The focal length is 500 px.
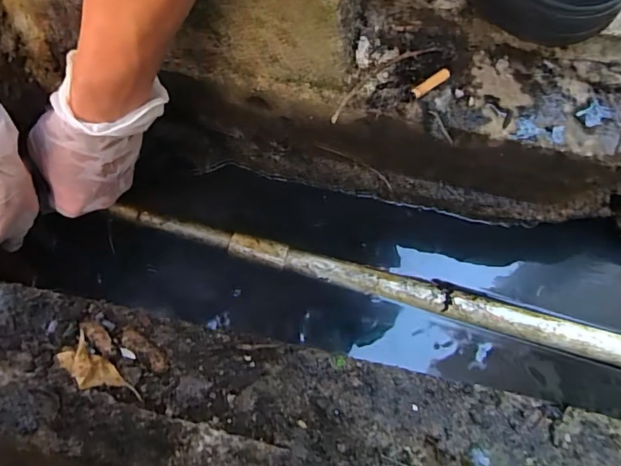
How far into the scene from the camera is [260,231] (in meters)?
0.463

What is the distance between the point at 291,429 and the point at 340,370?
0.044 metres

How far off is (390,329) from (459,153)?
154 millimetres

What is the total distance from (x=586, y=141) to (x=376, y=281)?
18.9 centimetres

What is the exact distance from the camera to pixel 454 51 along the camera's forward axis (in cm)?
37.2

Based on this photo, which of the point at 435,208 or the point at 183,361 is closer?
the point at 183,361

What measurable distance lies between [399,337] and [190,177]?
0.241m

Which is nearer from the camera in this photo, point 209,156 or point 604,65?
point 604,65

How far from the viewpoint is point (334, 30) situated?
0.305m

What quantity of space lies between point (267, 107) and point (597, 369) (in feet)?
1.105

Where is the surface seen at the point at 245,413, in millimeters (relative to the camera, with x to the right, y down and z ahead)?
(-37, 100, 282)

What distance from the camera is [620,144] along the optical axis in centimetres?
34.8

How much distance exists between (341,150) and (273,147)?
64 millimetres

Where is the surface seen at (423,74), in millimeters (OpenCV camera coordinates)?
(81, -115, 362)

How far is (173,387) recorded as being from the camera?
0.916ft

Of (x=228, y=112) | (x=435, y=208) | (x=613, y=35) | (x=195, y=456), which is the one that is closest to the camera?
(x=195, y=456)

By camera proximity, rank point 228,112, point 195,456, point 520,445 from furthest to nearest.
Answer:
point 228,112 → point 520,445 → point 195,456

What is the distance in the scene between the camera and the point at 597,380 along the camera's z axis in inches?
16.57

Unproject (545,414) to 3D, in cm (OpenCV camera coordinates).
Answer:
(12.9, 10.0, 28.8)

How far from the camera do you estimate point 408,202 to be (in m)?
0.458

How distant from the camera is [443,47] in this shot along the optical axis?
37.2 centimetres

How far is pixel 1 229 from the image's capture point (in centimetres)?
30.6
